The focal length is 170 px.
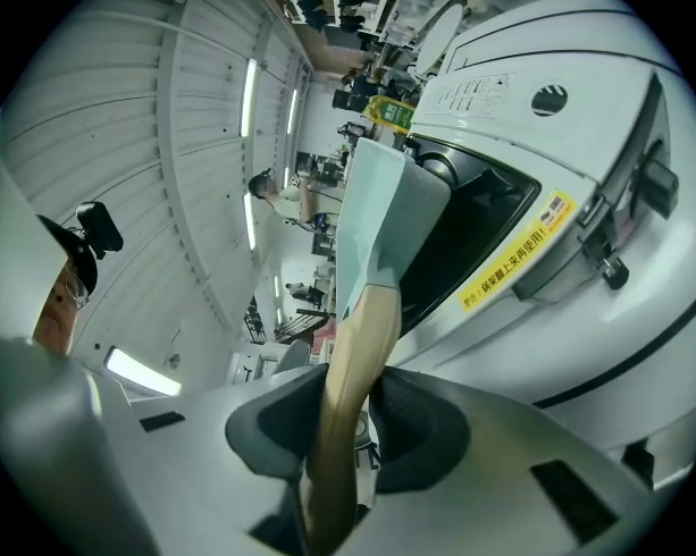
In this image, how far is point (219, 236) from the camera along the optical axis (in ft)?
9.44

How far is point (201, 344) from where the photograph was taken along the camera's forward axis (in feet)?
8.44

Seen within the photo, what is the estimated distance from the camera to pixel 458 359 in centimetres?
19.7

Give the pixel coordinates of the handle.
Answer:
[351,373]

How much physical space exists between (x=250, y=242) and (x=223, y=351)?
2.58m

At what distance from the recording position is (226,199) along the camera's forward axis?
280.7 centimetres

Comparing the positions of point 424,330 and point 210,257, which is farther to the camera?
point 210,257

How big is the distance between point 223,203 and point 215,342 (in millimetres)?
2922

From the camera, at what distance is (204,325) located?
8.822ft

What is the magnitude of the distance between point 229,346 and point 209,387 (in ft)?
3.44

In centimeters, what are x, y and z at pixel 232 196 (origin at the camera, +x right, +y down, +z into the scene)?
(-241.2, -169.9, 298.3)

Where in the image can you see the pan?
[372,213]

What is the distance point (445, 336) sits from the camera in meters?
0.14

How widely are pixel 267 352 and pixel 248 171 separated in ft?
13.27

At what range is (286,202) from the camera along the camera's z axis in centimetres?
139.9

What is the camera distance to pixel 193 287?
2294 mm

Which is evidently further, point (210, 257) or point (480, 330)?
point (210, 257)

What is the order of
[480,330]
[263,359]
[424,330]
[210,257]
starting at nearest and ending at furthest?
[480,330] → [424,330] → [210,257] → [263,359]

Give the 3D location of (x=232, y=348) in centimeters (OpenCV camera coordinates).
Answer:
(-270.6, 165.5, 338.4)
